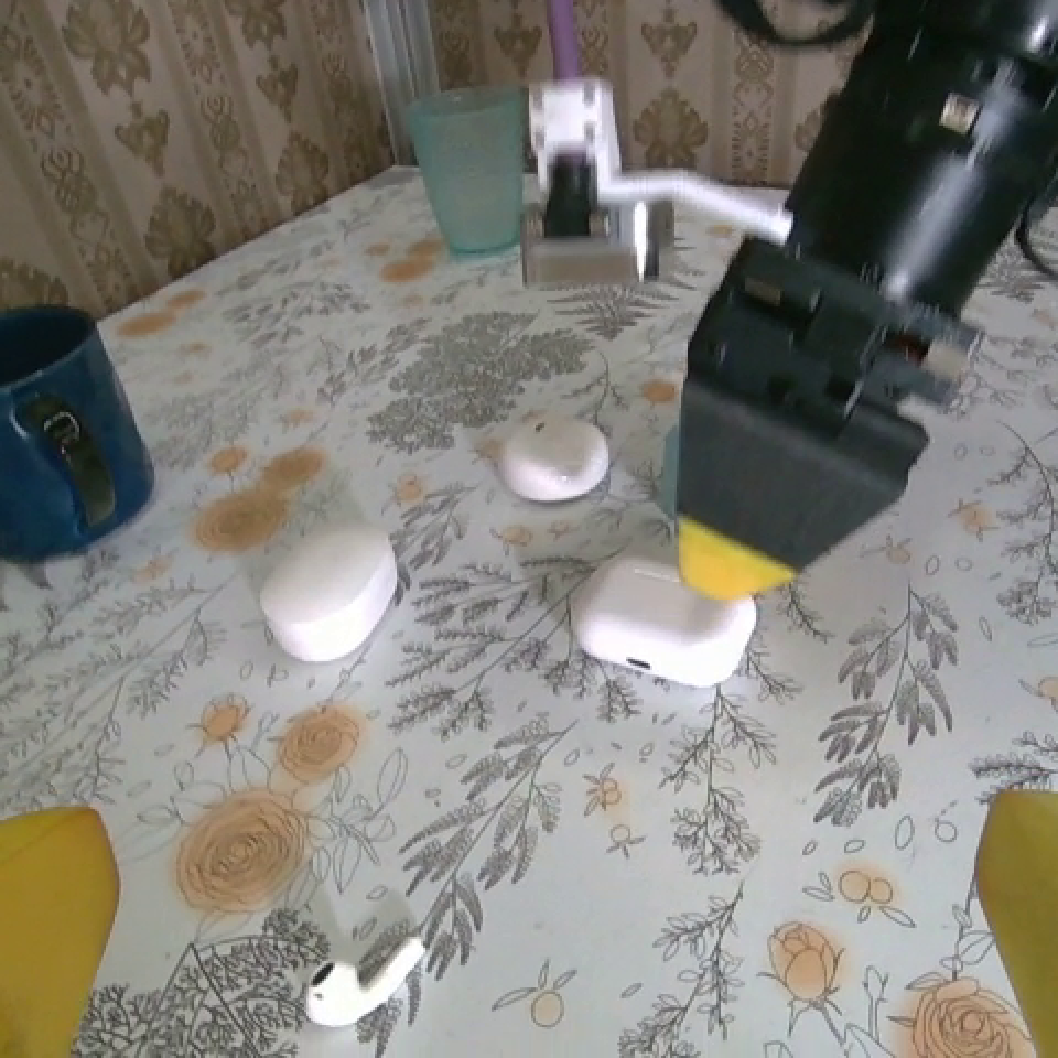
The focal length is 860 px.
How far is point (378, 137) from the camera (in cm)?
81.8
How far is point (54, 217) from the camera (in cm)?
56.9
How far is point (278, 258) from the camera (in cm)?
65.4
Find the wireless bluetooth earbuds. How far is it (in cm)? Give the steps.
Pixel: (344, 1001)
Edges: (307, 1003), (412, 971)
Size in the image = √((412 − 307)² + (1003 − 971)²) = 110 px
Actual size ≈ 2.7 cm
Depth = focal length × actual size ÷ size in the image = 860 × 2.7 ÷ 110 = 21.1 cm
